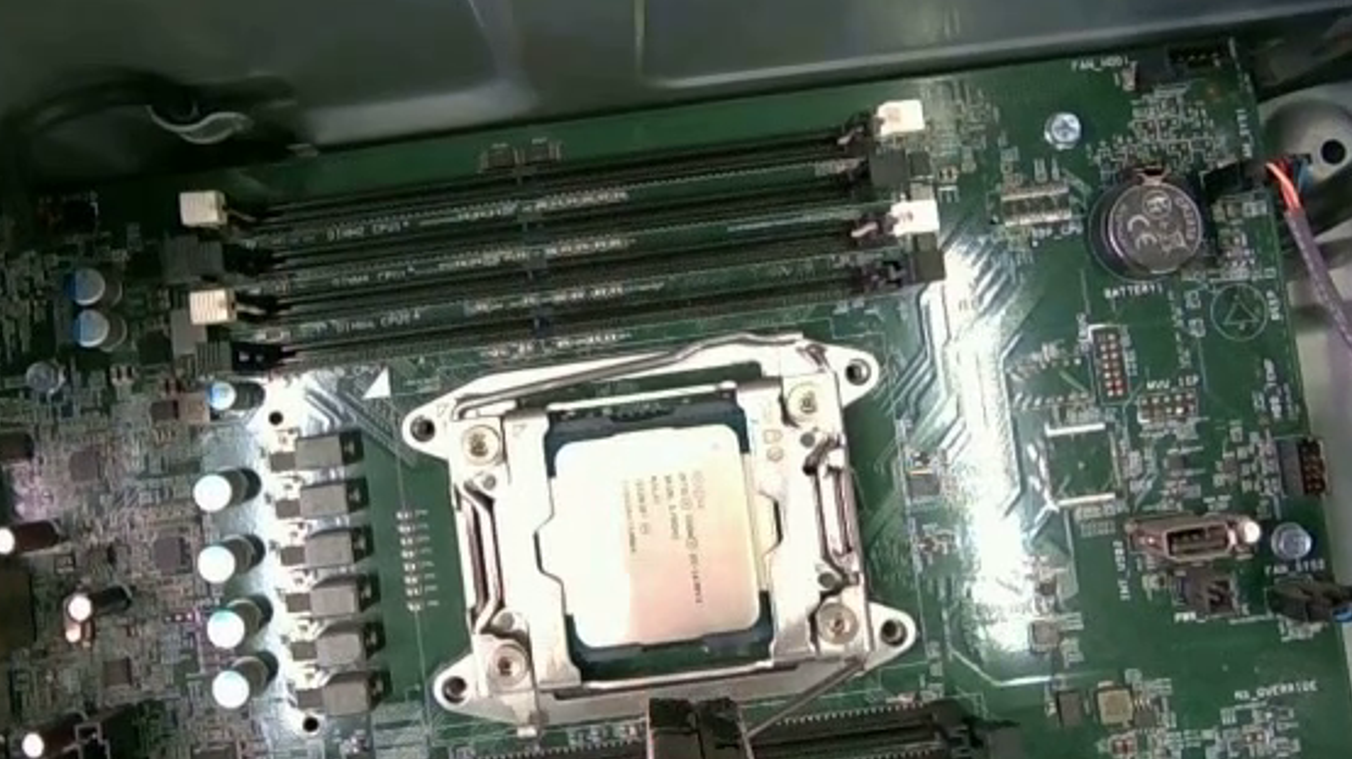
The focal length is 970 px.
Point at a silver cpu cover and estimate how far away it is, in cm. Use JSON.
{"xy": [655, 503], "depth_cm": 19.9}
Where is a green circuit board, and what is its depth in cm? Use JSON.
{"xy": [1060, 399], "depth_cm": 20.7}
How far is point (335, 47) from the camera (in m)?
0.17
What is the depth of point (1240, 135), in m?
0.21
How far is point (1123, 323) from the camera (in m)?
0.21
